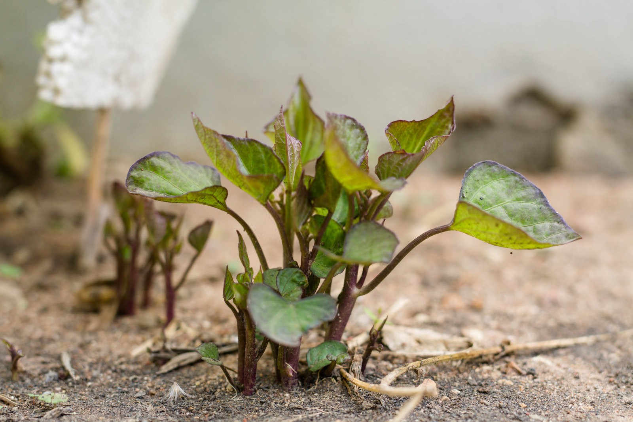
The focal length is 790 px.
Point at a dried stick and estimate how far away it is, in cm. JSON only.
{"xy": [96, 186], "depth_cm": 47.1}
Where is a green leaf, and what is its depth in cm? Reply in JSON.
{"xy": [507, 211], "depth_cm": 26.7}
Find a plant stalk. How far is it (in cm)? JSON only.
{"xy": [400, 258], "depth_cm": 27.1}
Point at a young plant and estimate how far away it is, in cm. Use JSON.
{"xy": [332, 219], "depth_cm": 28.1}
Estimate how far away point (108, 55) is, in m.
0.43
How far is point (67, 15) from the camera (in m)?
0.41
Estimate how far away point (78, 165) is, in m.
0.63
